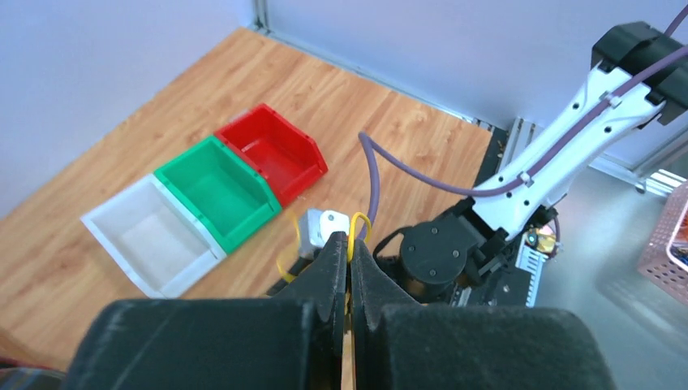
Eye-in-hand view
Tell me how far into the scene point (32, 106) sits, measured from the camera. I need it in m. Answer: 0.556 m
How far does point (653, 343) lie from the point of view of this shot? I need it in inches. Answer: 23.2 in
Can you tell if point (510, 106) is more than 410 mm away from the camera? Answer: yes
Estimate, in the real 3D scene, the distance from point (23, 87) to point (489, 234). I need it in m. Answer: 0.702 m
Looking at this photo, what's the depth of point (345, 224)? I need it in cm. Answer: 31.5 cm
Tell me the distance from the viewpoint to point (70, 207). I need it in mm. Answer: 610 mm
